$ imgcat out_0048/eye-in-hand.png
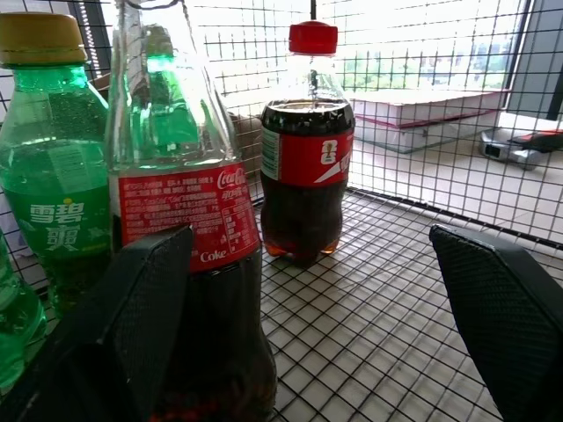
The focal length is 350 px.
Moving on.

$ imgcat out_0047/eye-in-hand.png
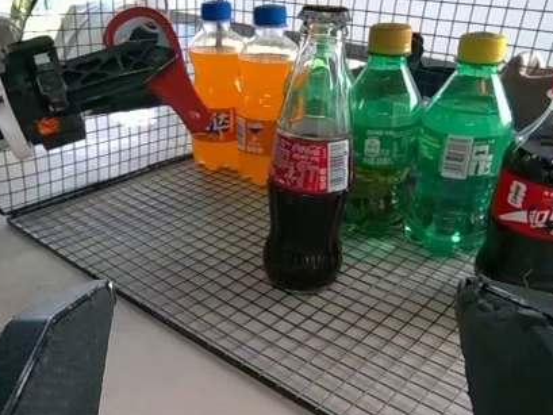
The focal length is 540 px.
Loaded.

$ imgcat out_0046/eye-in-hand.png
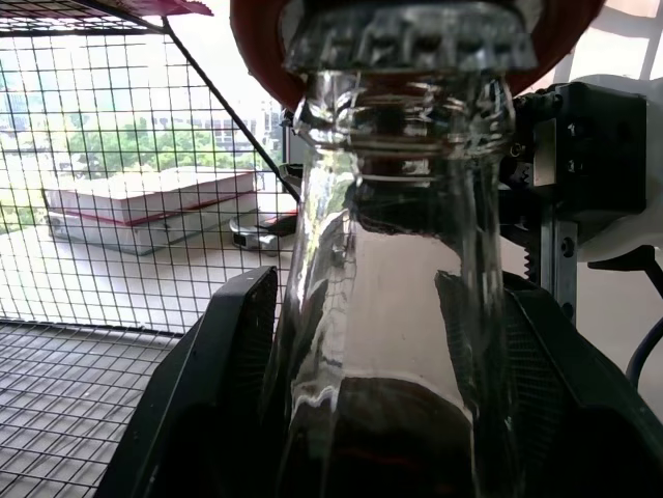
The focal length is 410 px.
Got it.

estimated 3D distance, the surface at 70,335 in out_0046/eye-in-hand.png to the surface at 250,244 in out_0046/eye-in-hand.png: 22.1 cm.
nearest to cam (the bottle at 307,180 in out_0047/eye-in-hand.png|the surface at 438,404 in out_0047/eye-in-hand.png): The surface at 438,404 in out_0047/eye-in-hand.png.
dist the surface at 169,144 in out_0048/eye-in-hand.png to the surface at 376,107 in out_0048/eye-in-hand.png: 45.3 cm.
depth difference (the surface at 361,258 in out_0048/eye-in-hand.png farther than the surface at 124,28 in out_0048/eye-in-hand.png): 14.5 cm.
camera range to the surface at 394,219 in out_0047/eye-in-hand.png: 43.0 cm.
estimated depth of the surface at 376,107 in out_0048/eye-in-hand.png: 50.6 cm.
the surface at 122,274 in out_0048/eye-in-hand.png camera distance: 6.6 cm.
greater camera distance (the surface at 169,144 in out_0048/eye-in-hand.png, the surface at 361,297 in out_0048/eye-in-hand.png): The surface at 361,297 in out_0048/eye-in-hand.png.
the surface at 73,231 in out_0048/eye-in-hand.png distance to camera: 15.0 cm.
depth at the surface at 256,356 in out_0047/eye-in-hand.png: 30.5 cm.
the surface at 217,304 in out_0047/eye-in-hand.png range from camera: 34.9 cm.
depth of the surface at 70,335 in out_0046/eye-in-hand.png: 29.9 cm.
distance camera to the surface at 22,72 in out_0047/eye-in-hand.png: 32.3 cm.
